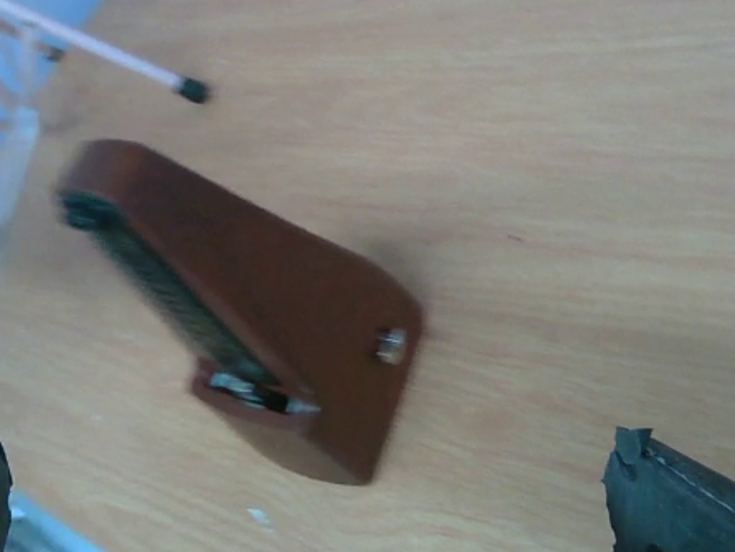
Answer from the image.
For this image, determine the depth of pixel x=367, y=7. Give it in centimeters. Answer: Approx. 53.1 centimeters.
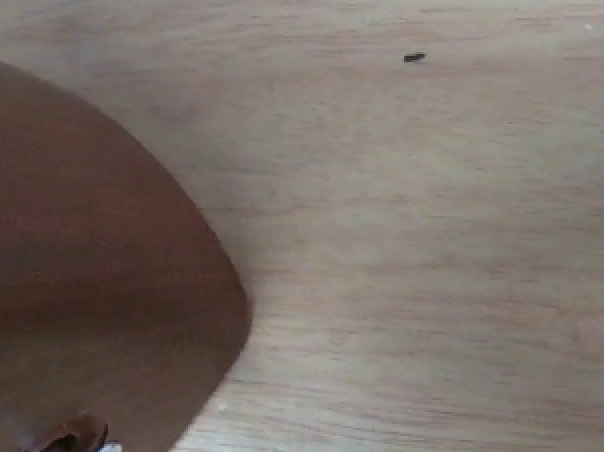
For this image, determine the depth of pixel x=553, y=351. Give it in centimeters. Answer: Approx. 14.0 centimeters.
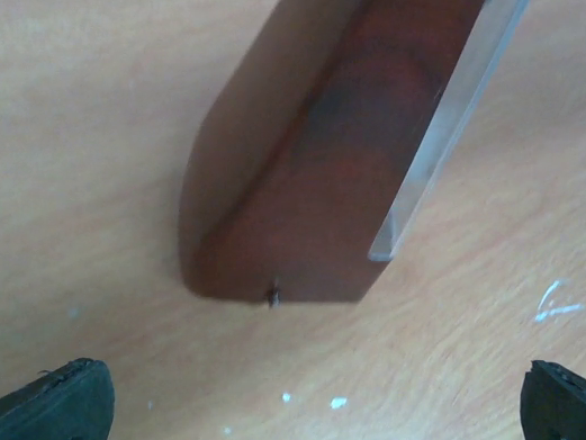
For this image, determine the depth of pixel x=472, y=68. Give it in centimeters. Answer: Approx. 11.5 centimeters.
